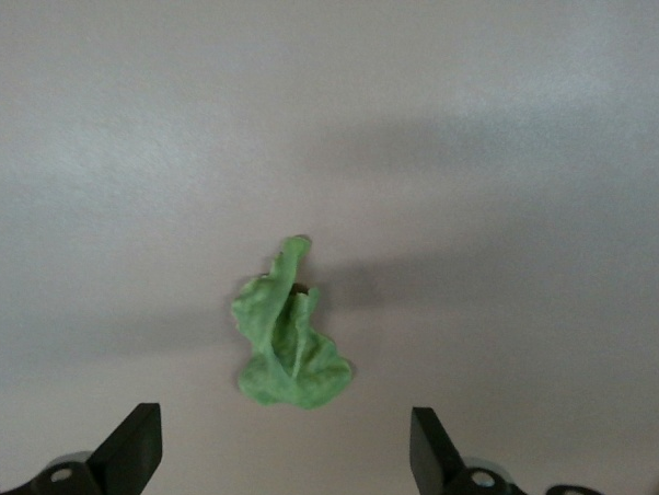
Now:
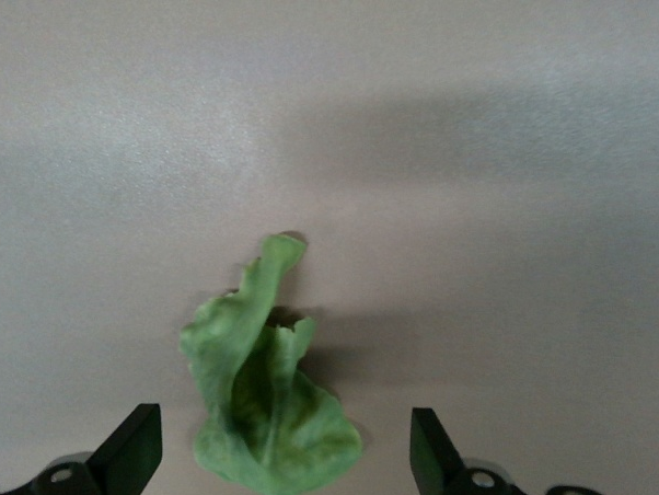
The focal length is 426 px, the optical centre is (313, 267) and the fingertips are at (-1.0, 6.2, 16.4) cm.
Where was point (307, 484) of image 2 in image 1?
[318, 395]
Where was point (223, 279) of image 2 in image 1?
[258, 267]
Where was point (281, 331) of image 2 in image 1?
[300, 295]
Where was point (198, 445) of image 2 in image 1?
[244, 377]
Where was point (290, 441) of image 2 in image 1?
[306, 368]
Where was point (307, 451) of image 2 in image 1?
[317, 374]
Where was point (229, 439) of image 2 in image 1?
[270, 363]
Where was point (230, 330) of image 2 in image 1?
[268, 296]
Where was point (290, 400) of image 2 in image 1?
[305, 341]
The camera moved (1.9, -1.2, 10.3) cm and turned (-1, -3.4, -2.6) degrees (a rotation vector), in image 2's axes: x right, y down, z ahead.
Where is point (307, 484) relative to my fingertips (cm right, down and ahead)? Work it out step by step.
Same point in image 1: (318, 395)
Lens distortion: small
Without the rotation = (318, 395) rotated by (1, 3.4, 2.6) degrees = (338, 388)
Parallax in y = 388 − 484 = -96 px
Pixels from centre = 388 − 267 = 121 px
Depth = (focal length × move down − pixels from centre × move ahead) / parallax = (426 × (-1.2) − 121 × 10.3) / (-96) = (-511.2 − 1246.3) / (-96) = -1757.5 / (-96) = 18.3 cm
Right of the camera = (x − centre x) × depth / focal length = (307 − 313) × 18.3 / 426 = -0.3 cm
Down from the camera = (y − centre y) × depth / focal length = (484 − 267) × 18.3 / 426 = 9.3 cm
From the fingertips = (right, down, depth) − fingertips = (-0.3, 9.3, 18.3) − (-1.0, 6.2, 16.4) = (0.7, 3.1, 1.9) cm
Between the fingers? no
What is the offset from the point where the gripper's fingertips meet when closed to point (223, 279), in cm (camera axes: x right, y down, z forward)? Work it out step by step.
Same point in image 1: (258, 267)
Lens distortion: small
Without the rotation = (258, 267) rotated by (1, 3.4, 2.6) degrees = (284, 258)
Parallax in x = 284 − 223 = 61 px
Pixels from centre = 284 − 313 = -29 px
Depth = (focal length × move right − pixels from centre × move ahead) / parallax = (426 × 1.9 − (-29) × 10.3) / 61 = (809.4 − (-298.7)) / 61 = 1108.1 / 61 = 18.2 cm
Right of the camera = (x − centre x) × depth / focal length = (223 − 313) × 18.2 / 426 = -3.8 cm
Down from the camera = (y − centre y) × depth / focal length = (279 − 267) × 18.2 / 426 = 0.5 cm
From the fingertips = (right, down, depth) − fingertips = (-3.8, 0.5, 18.2) − (-1.0, 6.2, 16.4) = (-2.8, -5.7, 1.8) cm
Between the fingers? no
